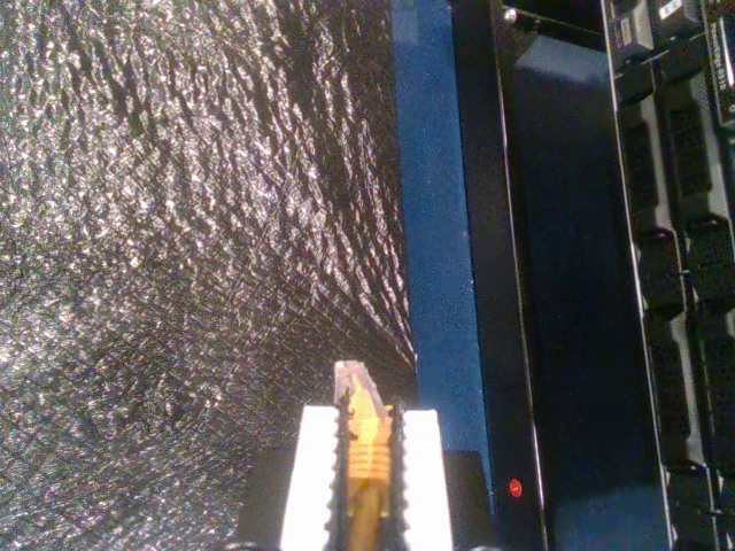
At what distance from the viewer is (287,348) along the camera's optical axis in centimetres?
36.1

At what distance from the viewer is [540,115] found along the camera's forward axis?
52.9 centimetres

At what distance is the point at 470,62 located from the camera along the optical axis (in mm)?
500

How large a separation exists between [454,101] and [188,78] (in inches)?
8.51

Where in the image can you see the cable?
(366, 454)

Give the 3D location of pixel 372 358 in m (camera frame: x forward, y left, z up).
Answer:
(0.388, 0.002, -0.048)

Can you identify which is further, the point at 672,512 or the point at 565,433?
the point at 565,433

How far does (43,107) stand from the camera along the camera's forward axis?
313 millimetres

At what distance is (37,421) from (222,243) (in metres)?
0.115

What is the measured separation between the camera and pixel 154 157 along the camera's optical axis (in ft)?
1.104

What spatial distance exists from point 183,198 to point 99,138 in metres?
0.046

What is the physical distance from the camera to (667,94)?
344 millimetres

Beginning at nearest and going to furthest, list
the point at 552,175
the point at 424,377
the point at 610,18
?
1. the point at 610,18
2. the point at 424,377
3. the point at 552,175

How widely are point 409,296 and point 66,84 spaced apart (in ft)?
0.683

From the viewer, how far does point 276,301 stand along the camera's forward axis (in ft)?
1.188

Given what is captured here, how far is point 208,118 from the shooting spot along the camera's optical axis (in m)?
0.351

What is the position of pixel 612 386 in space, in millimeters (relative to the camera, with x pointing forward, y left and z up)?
(510, -172, -82)

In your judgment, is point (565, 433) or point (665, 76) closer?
point (665, 76)
